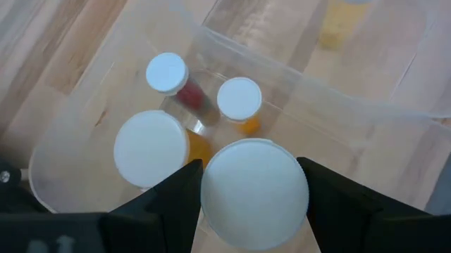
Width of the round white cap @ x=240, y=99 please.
About 2.6 centimetres.

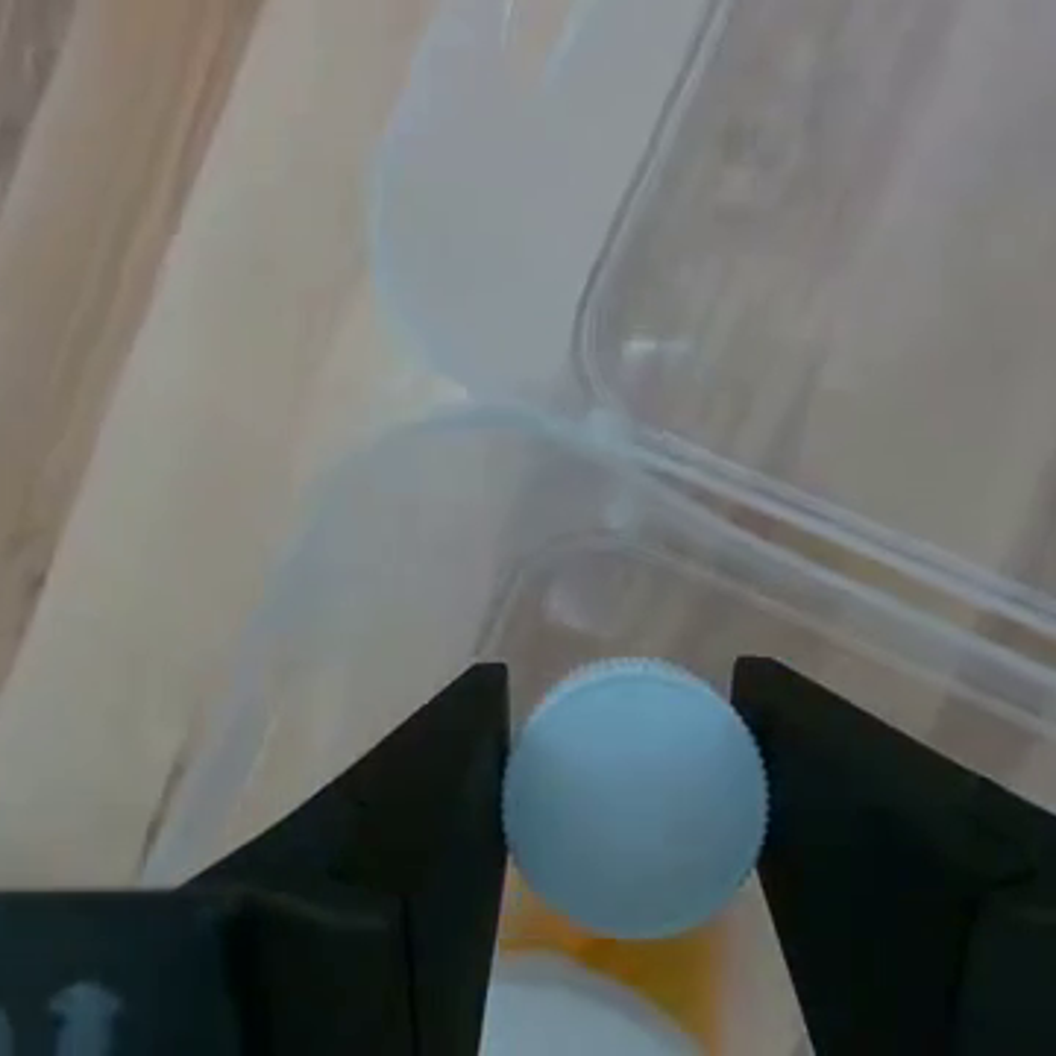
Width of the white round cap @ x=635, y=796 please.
About 2.6 centimetres.

